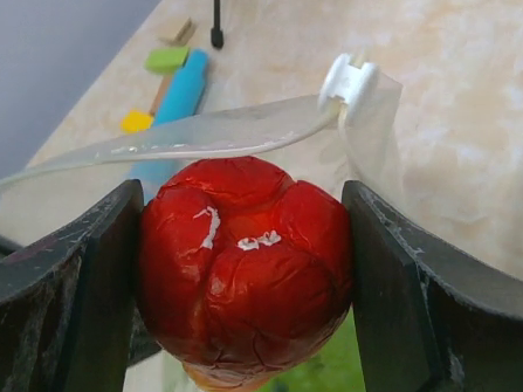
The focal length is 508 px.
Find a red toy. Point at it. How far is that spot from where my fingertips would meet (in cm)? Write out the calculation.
Where the fingertips would meet: pixel (247, 192), depth ≈ 14.9 cm
Red toy: pixel (245, 266), depth ≈ 10.9 cm
Ahead = object depth - fingertip depth = 10.9 - 14.9 = -4.0 cm
Right of the fingertips ≈ 0.0 cm
Down from the fingertips ≈ 1.0 cm
Total distance = sqrt(ahead^2 + right^2 + down^2) = sqrt((-4.0)^2 + 0.0^2 + 1.0^2) = 4.1 cm
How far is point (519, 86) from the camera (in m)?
0.369
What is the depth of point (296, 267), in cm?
11.0
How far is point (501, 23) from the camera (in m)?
0.410
